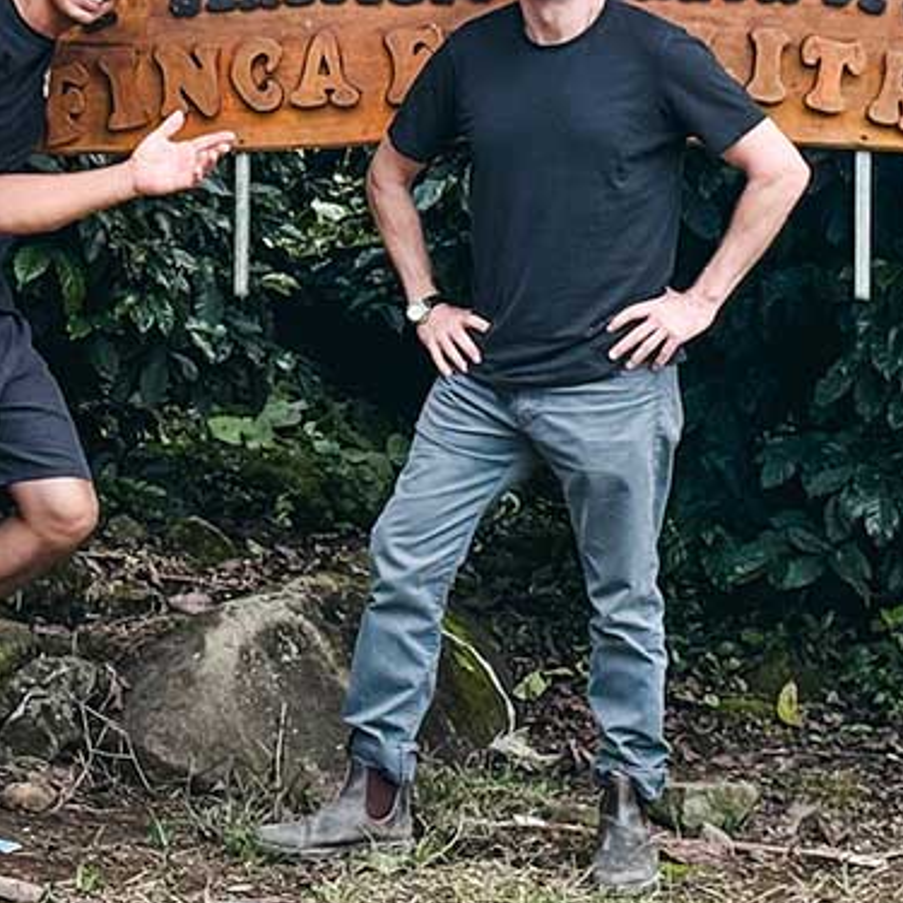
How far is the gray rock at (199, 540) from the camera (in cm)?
760.5
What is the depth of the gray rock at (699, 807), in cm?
605.5
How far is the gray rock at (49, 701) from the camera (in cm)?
623.8
